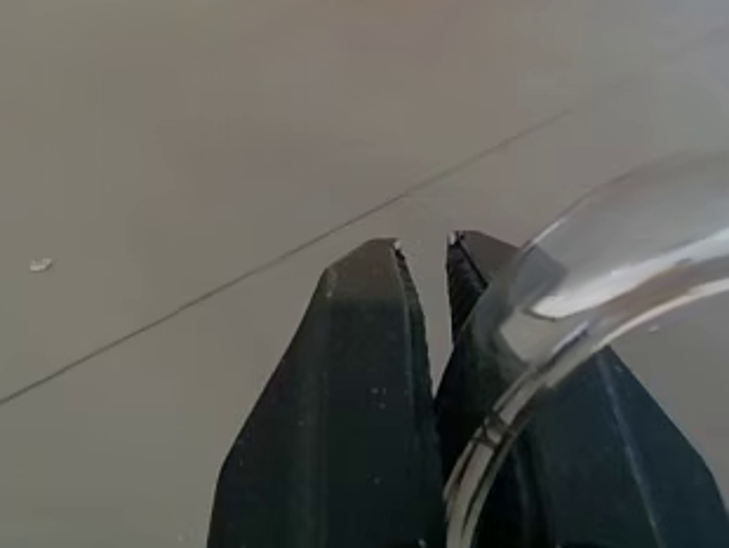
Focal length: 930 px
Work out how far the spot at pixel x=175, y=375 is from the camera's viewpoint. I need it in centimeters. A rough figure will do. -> about 20 cm
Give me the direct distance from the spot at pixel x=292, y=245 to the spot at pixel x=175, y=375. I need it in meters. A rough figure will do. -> about 0.05 m
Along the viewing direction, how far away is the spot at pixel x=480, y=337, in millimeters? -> about 78 mm
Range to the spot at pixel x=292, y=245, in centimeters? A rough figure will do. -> about 23 cm
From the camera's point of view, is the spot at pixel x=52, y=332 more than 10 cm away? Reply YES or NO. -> YES
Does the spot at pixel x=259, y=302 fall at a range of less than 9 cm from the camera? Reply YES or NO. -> NO
